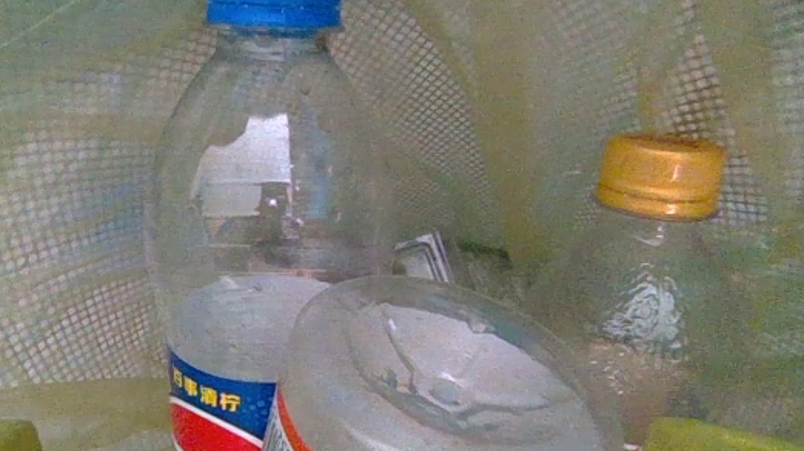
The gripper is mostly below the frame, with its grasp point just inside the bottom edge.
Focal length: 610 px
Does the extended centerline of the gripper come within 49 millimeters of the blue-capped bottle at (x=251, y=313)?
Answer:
Yes.
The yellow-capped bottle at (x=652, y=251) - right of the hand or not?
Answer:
Yes.
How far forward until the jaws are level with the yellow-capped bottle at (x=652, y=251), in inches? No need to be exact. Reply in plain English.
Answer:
Ignoring sideways offset, the yellow-capped bottle at (x=652, y=251) is ahead of the fingertips along the approach axis by 3 inches.
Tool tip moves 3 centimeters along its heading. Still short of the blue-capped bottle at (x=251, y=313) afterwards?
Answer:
Yes.
